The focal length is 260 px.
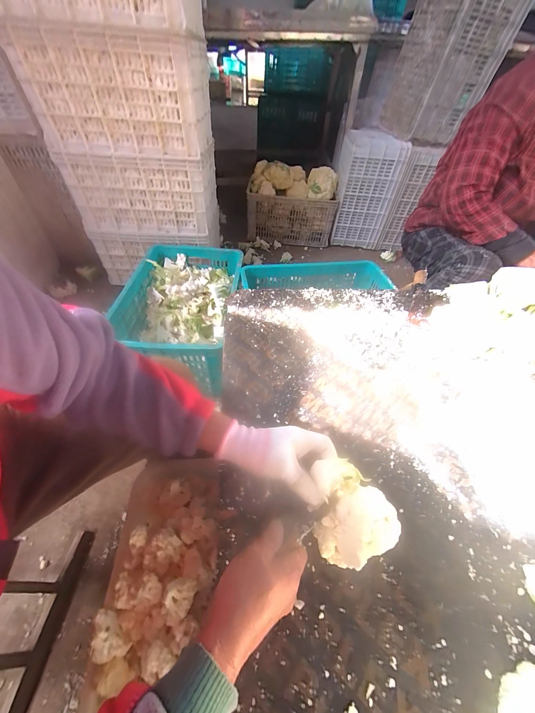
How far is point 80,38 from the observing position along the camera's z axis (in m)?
0.720

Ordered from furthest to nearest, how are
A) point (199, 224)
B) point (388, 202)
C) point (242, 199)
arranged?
point (242, 199), point (388, 202), point (199, 224)

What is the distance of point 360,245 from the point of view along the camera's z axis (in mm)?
1709

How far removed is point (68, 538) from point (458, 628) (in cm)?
79.3

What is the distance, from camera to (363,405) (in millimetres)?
481

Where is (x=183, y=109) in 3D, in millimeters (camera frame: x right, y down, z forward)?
(-264, -777, 816)

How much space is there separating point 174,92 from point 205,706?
1.227m

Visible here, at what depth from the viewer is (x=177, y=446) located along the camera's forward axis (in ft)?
1.025

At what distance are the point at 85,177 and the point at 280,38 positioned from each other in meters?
1.253

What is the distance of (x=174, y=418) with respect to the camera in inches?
12.17

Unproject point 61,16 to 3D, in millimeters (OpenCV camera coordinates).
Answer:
(-547, -903, 690)

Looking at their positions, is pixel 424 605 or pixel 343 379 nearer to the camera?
pixel 424 605

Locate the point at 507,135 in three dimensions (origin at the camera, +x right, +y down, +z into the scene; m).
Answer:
(0.660, -0.610, 0.715)

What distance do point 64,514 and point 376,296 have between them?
3.280 feet

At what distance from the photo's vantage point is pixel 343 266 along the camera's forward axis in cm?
103.2

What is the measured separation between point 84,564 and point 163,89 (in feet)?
4.286

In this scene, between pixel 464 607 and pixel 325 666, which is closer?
pixel 325 666

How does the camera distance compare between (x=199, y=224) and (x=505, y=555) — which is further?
(x=199, y=224)

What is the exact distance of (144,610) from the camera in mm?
349

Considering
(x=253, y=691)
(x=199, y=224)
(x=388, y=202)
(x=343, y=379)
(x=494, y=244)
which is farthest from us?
(x=388, y=202)

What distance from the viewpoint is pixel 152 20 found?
704 millimetres

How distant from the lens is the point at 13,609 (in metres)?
0.539

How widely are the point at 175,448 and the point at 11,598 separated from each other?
62.7cm
